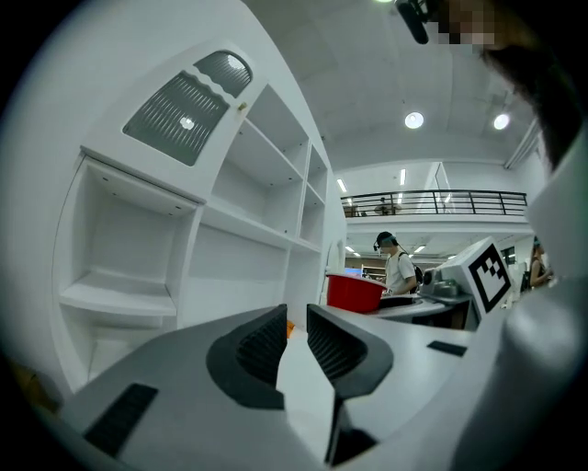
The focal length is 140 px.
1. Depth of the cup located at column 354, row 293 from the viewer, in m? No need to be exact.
Roughly 0.13 m
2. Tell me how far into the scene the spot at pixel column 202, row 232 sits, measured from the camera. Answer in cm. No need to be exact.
Roughly 49 cm
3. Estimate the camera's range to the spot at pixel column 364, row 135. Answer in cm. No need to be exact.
Roughly 400 cm
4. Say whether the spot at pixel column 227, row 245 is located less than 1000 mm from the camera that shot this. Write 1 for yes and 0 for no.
1
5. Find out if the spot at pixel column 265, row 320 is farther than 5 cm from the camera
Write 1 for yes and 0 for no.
1
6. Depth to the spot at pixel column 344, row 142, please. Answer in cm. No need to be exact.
Roughly 442 cm
